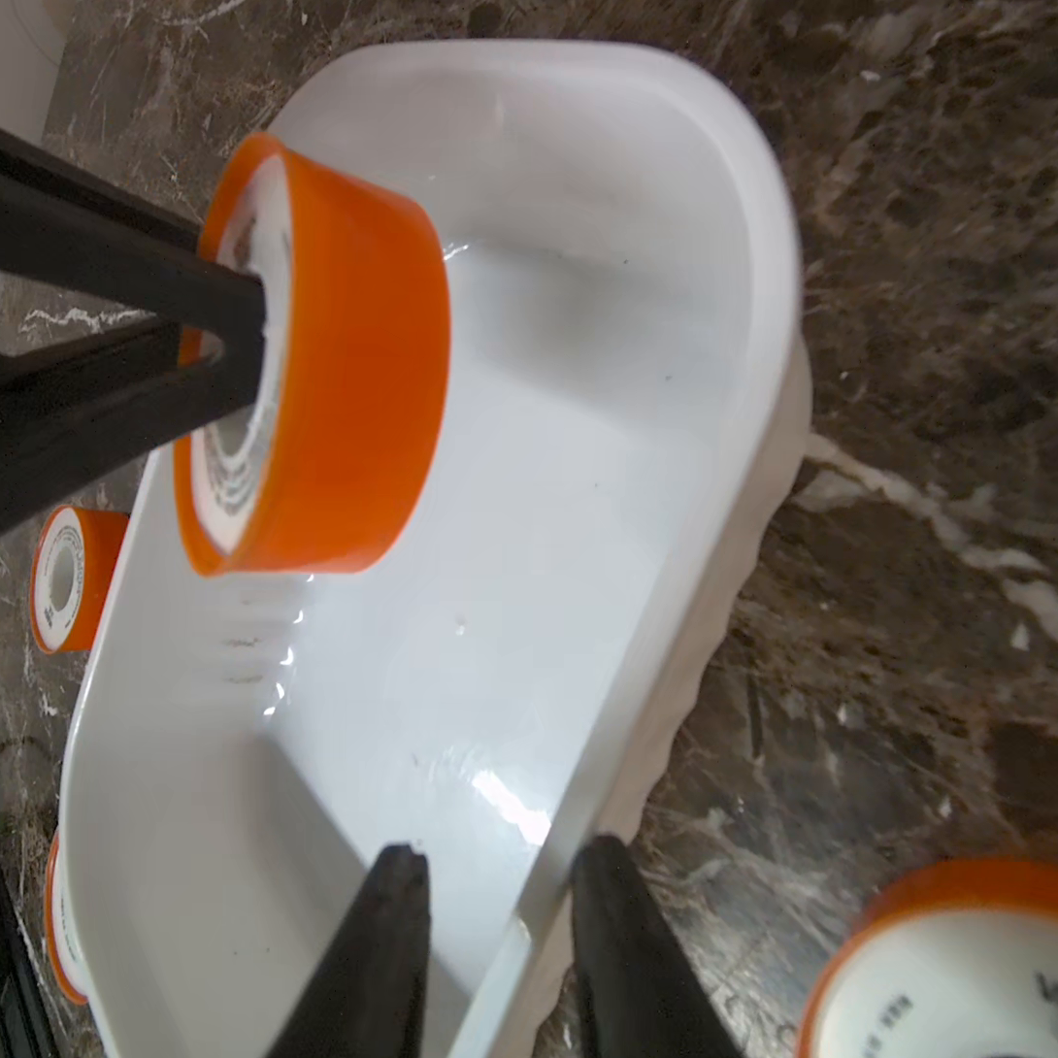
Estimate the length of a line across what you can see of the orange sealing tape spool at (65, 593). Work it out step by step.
Physical span: about 7.2 cm
Edges: (49, 652), (89, 510)
Span in the image = sqrt((89 - 49)^2 + (652 - 510)^2) = 148 px
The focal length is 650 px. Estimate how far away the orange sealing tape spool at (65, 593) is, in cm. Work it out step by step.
Depth = focal length * physical span / span in the image = 650 * 7.2 / 148 = 31.6 cm
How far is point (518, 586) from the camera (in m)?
0.185
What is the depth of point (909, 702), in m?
0.129
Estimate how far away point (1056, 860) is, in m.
0.114
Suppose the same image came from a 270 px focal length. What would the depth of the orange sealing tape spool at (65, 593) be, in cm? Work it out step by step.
Depth = focal length * physical span / span in the image = 270 * 7.2 / 148 = 13.1 cm
